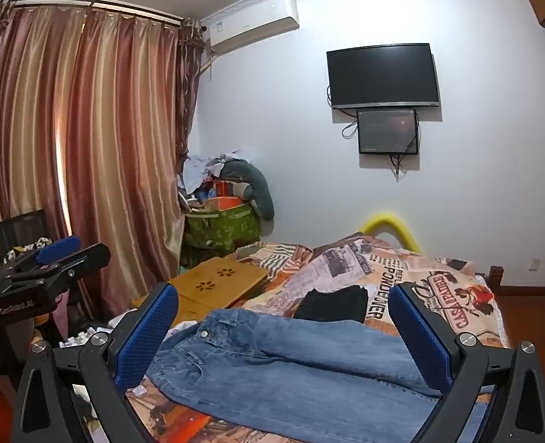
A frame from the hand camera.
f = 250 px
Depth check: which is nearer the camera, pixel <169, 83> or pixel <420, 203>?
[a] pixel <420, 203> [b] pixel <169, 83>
[a] pixel <420, 203>

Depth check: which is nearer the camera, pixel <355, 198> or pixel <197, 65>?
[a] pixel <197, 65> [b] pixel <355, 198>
[b] pixel <355, 198>

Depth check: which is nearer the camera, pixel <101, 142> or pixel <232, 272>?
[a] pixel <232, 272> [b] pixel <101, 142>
[a] pixel <232, 272>

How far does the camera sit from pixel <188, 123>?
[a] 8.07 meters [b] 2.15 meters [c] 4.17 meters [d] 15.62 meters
[b] 2.15 meters

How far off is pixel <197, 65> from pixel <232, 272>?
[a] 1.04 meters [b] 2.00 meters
[b] 2.00 meters

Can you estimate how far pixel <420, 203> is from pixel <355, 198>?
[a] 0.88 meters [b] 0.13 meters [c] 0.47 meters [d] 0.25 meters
[c] 0.47 meters

